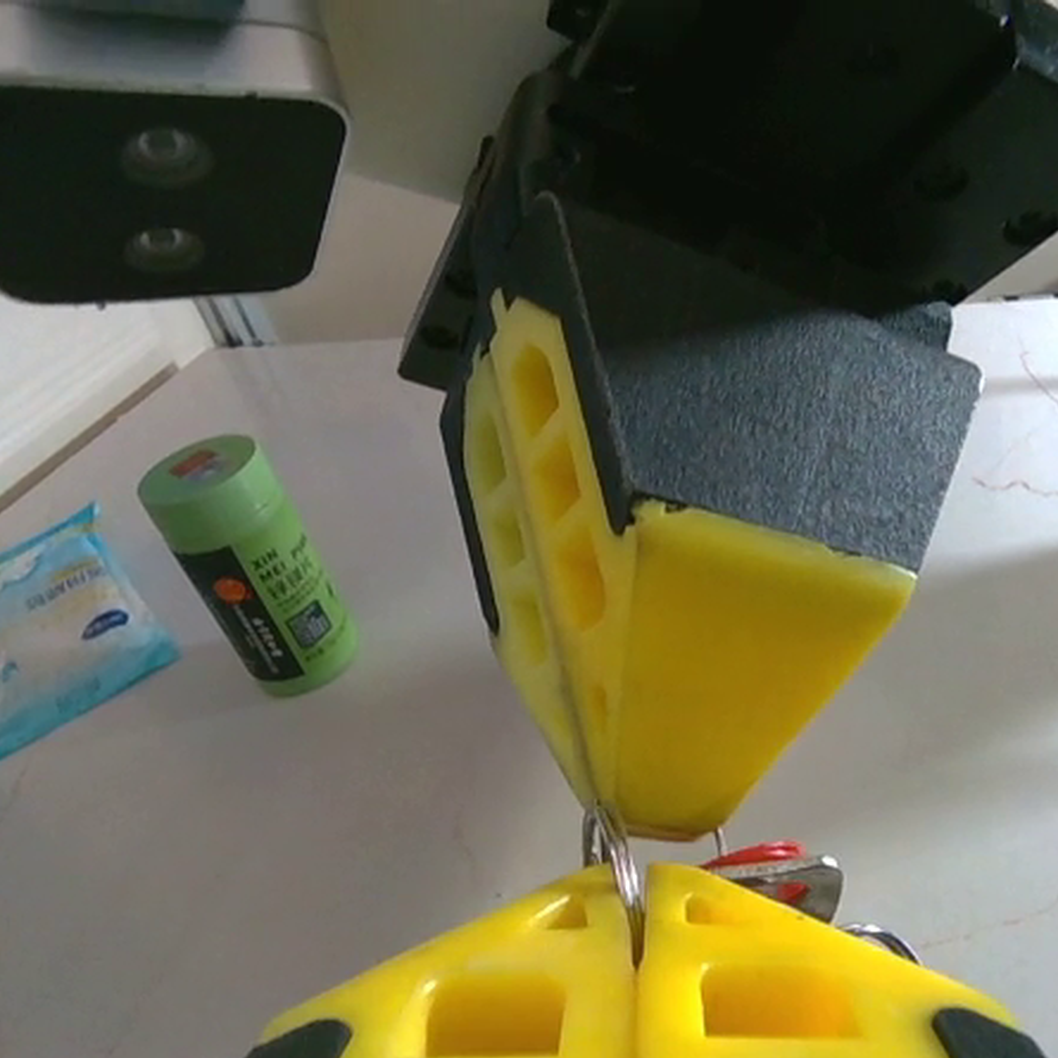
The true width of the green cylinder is 5 cm.
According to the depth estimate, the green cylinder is 37 cm from the camera.
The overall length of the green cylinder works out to 11 cm.
